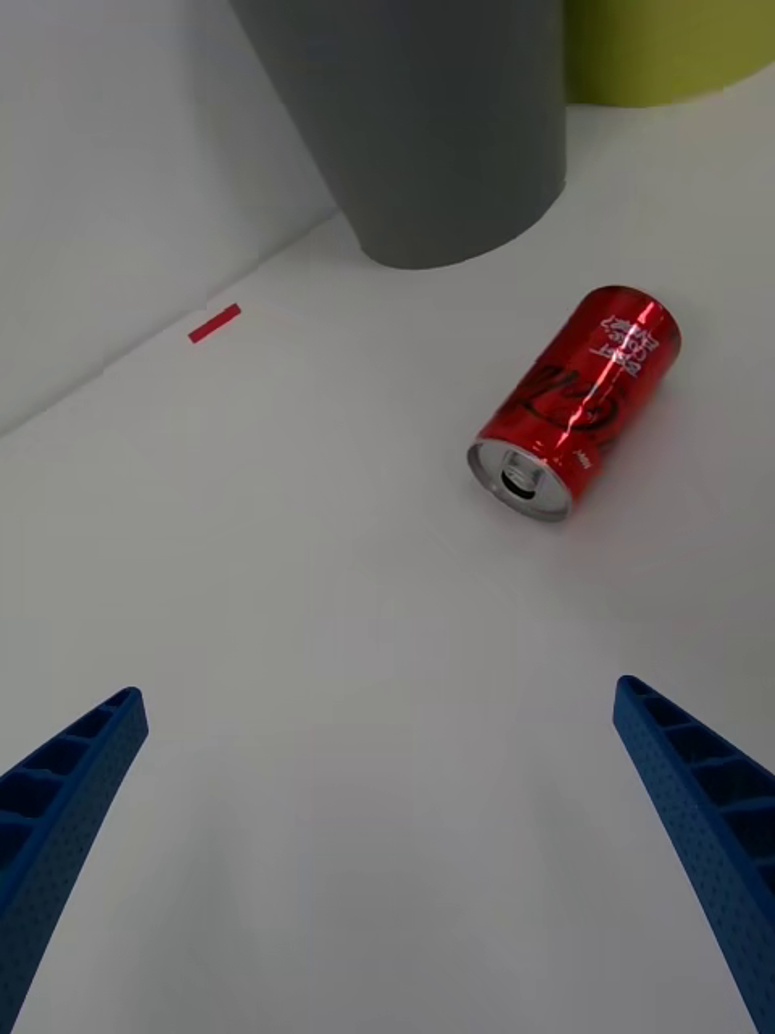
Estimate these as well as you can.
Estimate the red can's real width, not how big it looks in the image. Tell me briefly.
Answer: About 4.7 cm across.
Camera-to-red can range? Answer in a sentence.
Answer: It's 25.5 cm away.
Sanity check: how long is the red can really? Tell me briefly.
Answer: About 10.9 cm, I think.
